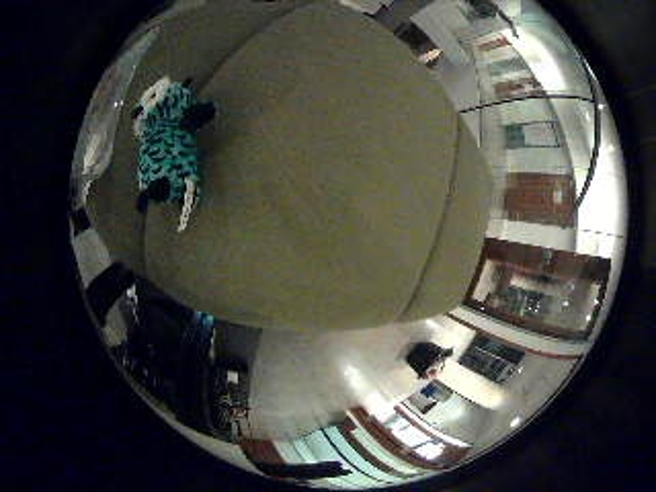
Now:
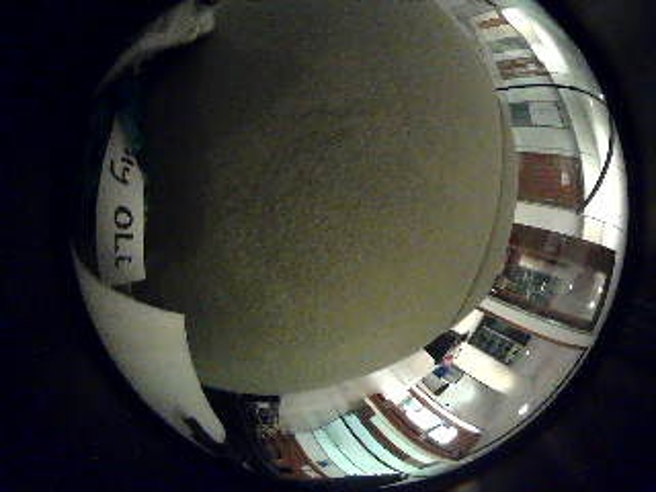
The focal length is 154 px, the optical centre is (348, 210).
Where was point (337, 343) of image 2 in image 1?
[286, 261]
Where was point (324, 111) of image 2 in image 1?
[289, 140]
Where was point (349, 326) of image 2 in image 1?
[294, 249]
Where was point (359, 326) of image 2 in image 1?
[301, 252]
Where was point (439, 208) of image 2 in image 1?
[356, 189]
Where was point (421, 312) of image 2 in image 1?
[354, 268]
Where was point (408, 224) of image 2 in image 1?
[330, 193]
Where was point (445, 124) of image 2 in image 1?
[363, 142]
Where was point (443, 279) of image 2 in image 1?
[373, 246]
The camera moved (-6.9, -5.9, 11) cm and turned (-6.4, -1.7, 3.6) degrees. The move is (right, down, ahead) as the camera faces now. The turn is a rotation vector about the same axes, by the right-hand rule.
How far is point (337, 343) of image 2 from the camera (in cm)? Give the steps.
Same point in image 1: (286, 261)
Lens distortion: too large to triangulate
Depth by eye ≈ 10.6 cm
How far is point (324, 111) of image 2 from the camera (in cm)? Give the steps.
Same point in image 1: (289, 140)
Lens distortion: too large to triangulate
Depth by eye ≈ 7.1 cm
